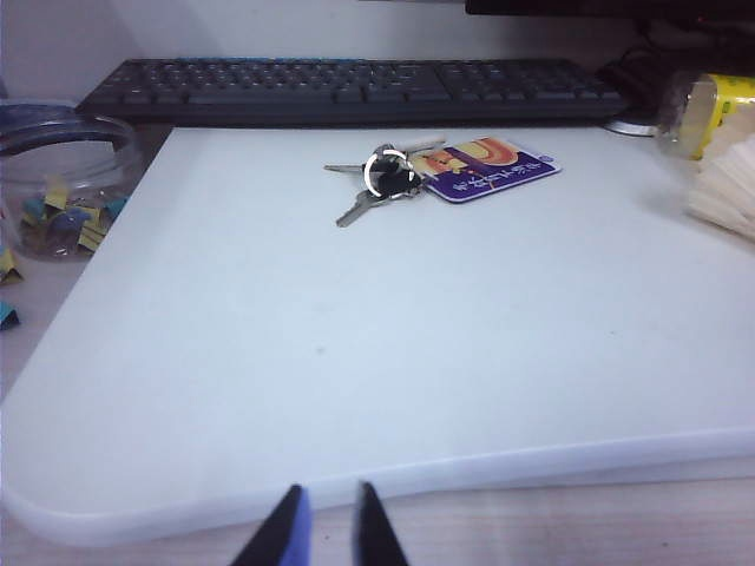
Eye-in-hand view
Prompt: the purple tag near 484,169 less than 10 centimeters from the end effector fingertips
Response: No.

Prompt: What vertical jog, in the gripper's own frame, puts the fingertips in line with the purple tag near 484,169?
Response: Down: 3.4 centimeters.

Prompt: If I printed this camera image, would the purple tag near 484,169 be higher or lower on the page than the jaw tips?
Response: Higher.

